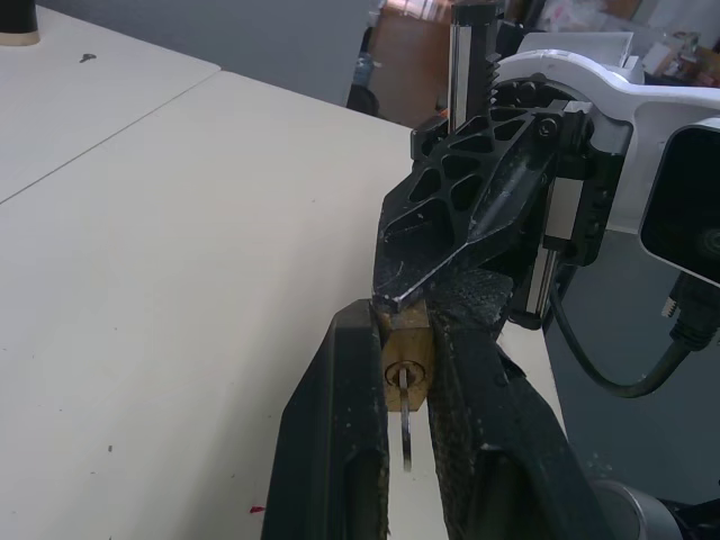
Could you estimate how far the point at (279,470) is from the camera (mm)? Looks like 60 millimetres.
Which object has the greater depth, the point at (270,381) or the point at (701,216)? I think the point at (270,381).
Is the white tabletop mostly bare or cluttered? Mostly bare
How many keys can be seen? There is one key.
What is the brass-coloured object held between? It is held between the two black gripper fingers.
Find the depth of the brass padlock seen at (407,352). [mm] 83 millimetres or so.
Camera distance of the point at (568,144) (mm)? Somewhere near 121 millimetres.
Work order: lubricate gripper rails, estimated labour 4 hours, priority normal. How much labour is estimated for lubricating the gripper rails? 4 hours
